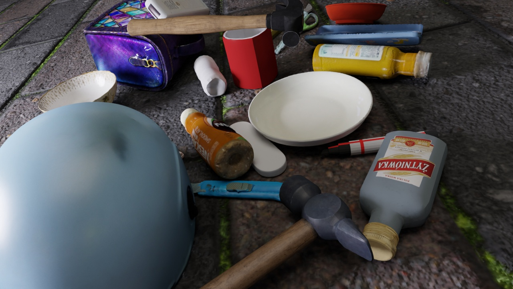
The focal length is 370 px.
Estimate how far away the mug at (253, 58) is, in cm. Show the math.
Edges: (250, 28), (250, 89)
Physical size ≈ 11.3 cm
Size in pixels = 89 − 28 = 61 px
Depth = focal length × physical size / size in pixels = 370 × 11.3 / 61 = 68.5 cm
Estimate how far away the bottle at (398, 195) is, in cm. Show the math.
Edges: (415, 131), (377, 260)
Physical size ≈ 14.4 cm
Size in pixels = √((415 − 377)² + (260 − 131)²) = 134 px
Depth = focal length × physical size / size in pixels = 370 × 14.4 / 134 = 39.8 cm
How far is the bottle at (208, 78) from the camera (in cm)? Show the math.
Edges: (201, 55), (219, 96)
Physical size ≈ 8.6 cm
Size in pixels = √((219 − 201)² + (96 − 55)²) = 45 px
Depth = focal length × physical size / size in pixels = 370 × 8.6 / 45 = 70.7 cm
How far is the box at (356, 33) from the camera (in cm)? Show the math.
Edges: (306, 35), (422, 35)
Physical size ≈ 22.4 cm
Size in pixels = 422 − 306 = 116 px
Depth = focal length × physical size / size in pixels = 370 × 22.4 / 116 = 71.4 cm
